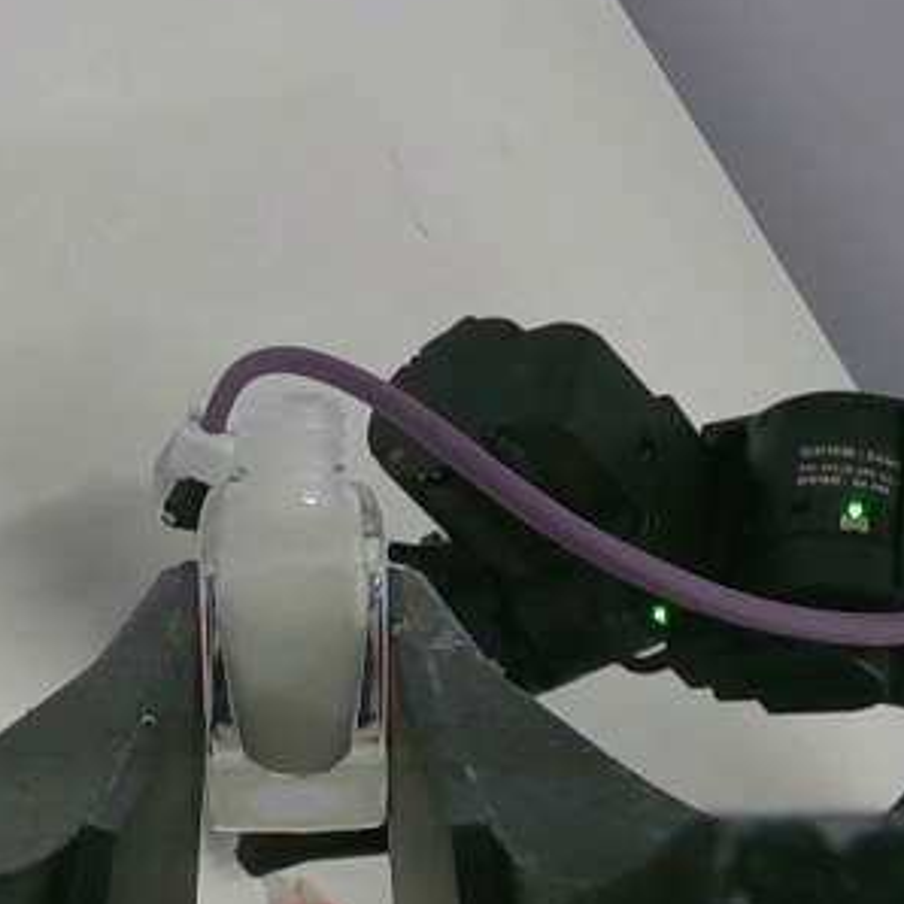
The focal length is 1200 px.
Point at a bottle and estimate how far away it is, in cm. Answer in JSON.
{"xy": [289, 535], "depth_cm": 12.2}
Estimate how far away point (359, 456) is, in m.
0.56
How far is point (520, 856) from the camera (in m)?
0.07
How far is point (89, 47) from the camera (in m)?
0.59
